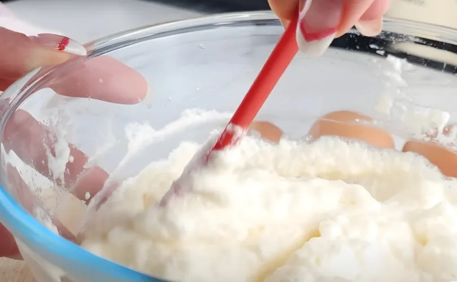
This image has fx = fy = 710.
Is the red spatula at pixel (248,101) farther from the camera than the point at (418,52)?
Nope.
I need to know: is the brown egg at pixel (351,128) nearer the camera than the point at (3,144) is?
Nope.
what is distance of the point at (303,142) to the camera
19.2 inches.
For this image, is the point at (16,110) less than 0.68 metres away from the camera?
Yep.
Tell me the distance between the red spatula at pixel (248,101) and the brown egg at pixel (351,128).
5.2 inches.
